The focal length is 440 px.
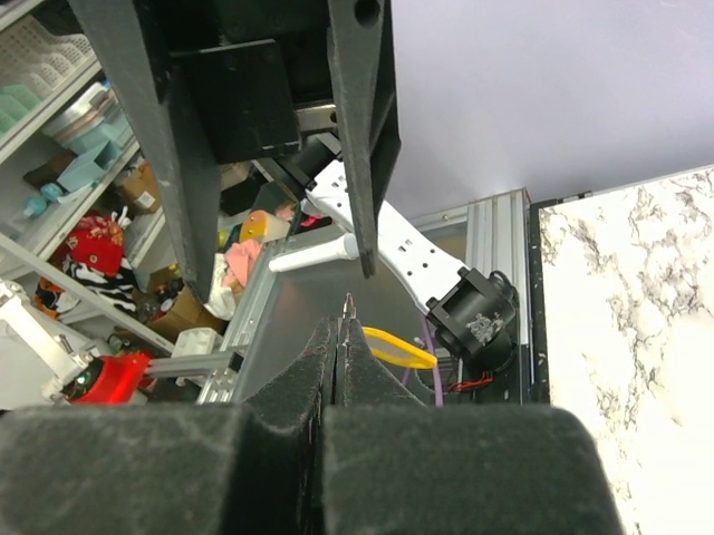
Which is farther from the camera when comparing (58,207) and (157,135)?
(58,207)

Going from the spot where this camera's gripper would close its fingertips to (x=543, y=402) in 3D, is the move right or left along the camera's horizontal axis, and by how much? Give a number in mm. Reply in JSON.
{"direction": "right", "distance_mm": 212}

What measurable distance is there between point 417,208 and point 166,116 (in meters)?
0.678

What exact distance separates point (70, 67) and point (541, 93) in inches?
88.50

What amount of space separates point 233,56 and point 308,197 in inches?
13.22

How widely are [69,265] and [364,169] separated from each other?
206.0 centimetres

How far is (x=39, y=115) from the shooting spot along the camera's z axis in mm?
1755

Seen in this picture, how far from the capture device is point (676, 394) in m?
0.427

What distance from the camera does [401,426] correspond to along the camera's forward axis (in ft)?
0.107

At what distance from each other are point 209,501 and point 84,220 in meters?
2.146

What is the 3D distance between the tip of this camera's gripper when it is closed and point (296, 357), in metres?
0.615

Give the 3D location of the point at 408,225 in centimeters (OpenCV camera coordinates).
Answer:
(5.3, -4.8, 48.0)

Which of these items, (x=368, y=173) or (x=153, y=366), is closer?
(x=368, y=173)

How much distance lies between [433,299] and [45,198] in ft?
7.171

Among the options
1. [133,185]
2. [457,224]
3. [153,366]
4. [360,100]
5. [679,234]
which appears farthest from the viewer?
[133,185]

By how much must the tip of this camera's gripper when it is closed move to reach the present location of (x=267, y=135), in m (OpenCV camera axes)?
(-0.033, -0.077, 0.037)

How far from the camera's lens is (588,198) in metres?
0.630

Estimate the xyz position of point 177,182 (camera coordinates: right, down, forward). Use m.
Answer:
(-0.057, -0.027, 0.137)

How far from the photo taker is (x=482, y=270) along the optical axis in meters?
0.647

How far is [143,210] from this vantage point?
2.093m

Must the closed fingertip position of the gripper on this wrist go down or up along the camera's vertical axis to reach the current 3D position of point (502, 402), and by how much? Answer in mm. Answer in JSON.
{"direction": "down", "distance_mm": 135}

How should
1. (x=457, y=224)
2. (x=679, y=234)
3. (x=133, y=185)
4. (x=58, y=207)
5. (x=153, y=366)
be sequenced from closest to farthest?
(x=679, y=234)
(x=457, y=224)
(x=153, y=366)
(x=58, y=207)
(x=133, y=185)

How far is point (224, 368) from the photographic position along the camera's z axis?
0.785 metres

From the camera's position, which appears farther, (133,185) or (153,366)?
(133,185)

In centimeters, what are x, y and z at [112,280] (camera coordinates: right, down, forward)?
(-103.4, 4.3, 181.2)

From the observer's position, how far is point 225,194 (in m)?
2.868

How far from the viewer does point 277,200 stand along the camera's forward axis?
254.6 cm
